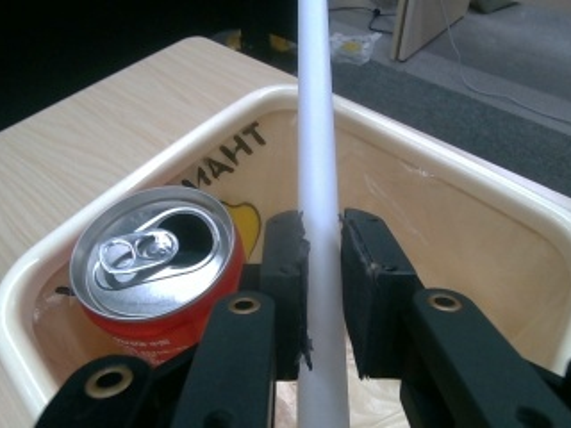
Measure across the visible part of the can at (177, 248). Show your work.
Physical size ≈ 5.4 cm
Edge pixels: (100, 326), (221, 205)
Apparent size = √((221 - 100)² + (326 - 205)²) = 171 px
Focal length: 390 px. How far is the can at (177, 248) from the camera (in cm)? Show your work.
Depth = focal length · physical size / apparent size = 390 · 5.4 / 171 = 12.3 cm
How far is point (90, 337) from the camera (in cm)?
15.8
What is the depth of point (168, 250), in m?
0.128
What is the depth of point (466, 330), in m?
0.064
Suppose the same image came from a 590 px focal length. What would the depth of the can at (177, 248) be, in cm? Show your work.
Depth = focal length · physical size / apparent size = 590 · 5.4 / 171 = 18.6 cm
